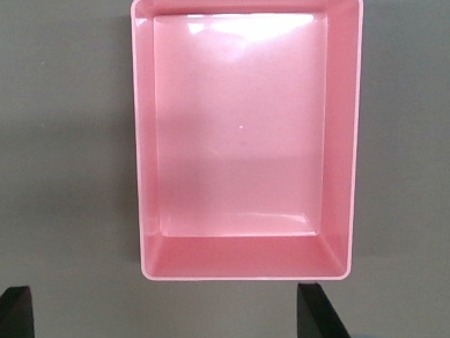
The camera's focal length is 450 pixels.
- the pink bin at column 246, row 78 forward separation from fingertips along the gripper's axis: 41.7 centimetres.
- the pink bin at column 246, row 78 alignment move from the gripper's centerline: Right 8.1 centimetres, then up 7.7 centimetres.
